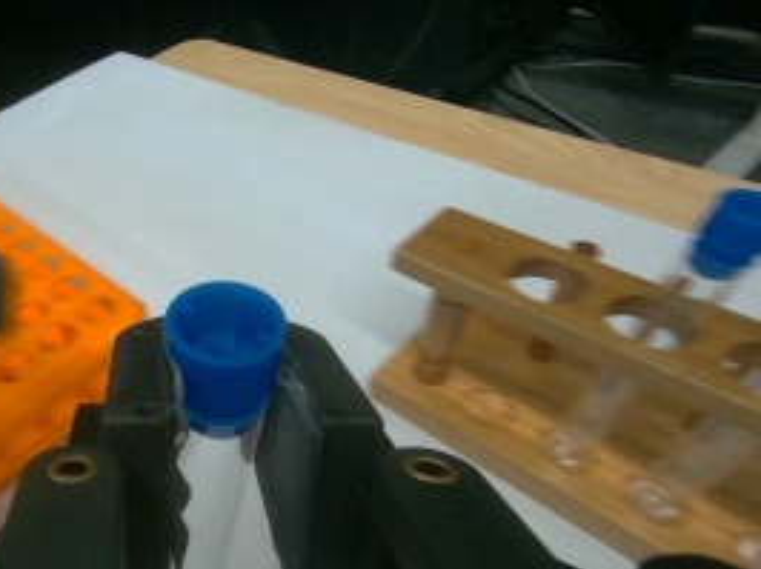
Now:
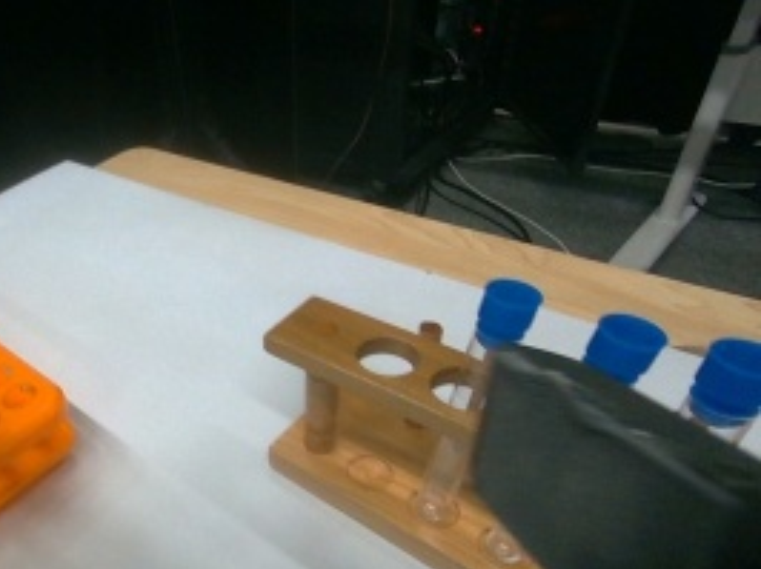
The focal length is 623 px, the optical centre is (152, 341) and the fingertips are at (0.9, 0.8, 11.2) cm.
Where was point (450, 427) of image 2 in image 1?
[637, 368]
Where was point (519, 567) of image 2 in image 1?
[671, 521]
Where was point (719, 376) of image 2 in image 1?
out of view
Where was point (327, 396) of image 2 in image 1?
[453, 321]
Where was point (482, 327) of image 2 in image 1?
[702, 248]
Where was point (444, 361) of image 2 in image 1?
[621, 288]
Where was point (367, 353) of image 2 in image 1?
[515, 274]
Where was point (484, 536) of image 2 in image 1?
[628, 485]
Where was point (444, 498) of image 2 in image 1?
[582, 443]
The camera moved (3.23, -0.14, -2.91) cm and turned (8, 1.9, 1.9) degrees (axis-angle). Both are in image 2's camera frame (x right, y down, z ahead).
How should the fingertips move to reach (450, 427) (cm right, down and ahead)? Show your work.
Same point in image 1: (637, 368)
Lens distortion: small
With the camera's turn undone = (637, 368) rotated by (-8, -1.9, -1.9) degrees = (613, 439)
Disparity in x = 613 - 450 = 163 px
Pixels from centre = 613 - 152 = 461 px
Depth = (focal length × move right - pixels from centre × move ahead) / disparity = (623 × 3.23 - 461 × (-2.91)) / 163 = (2012.29 - (-1341.51)) / 163 = 3353.8 / 163 = 20.6 cm
Right of the camera = (x - centre x) × depth / focal length = (450 - 152) × 20.6 / 623 = 9.9 cm
Down from the camera = (y - centre y) × depth / focal length = (427 - 341) × 20.6 / 623 = 2.8 cm
Offset = (right, down, depth) - fingertips = (9.9, 2.8, 20.6) - (0.9, 0.8, 11.2) = (9.0, 2.0, 9.4) cm
Would closing now pinch that exact spot? no
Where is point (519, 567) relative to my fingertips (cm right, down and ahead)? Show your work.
Same point in image 1: (671, 521)
Lens distortion: small
With the camera's turn undone = (671, 521) rotated by (-8, -1.9, -1.9) degrees = (668, 596)
Disparity in x = 668 - 519 = 149 px
Pixels from centre = 668 - 152 = 516 px
Depth = (focal length × move right - pixels from centre × move ahead) / disparity = (623 × 3.23 - 516 × (-2.91)) / 149 = (2012.29 - (-1501.56)) / 149 = 3513.85 / 149 = 23.6 cm
Right of the camera ≈ 14.1 cm
Down from the camera ≈ 8.7 cm
Offset = (right, down, depth) - fingertips = (14.1, 8.7, 23.6) - (0.9, 0.8, 11.2) = (13.2, 7.9, 12.4) cm
Would closing now pinch that exact spot? no
